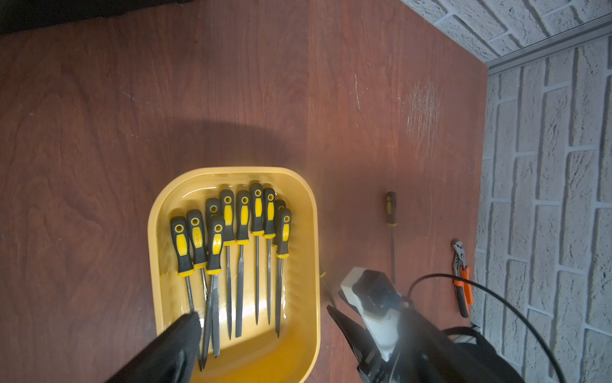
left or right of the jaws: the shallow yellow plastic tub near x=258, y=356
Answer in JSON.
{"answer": "left"}
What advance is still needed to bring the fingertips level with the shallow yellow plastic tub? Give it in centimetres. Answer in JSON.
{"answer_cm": 9.9}
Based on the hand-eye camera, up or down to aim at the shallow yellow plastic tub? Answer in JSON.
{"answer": "down"}
